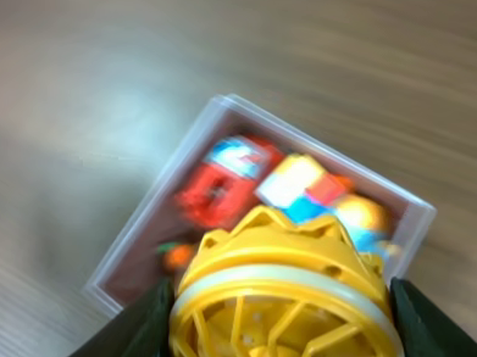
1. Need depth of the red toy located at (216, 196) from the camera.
~36.0 cm
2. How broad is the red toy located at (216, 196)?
~6.2 cm
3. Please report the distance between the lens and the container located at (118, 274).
~36.1 cm
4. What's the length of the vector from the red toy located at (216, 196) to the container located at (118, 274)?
~11.5 cm
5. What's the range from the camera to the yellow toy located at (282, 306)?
~7.7 cm
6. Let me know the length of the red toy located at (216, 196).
~9.8 cm
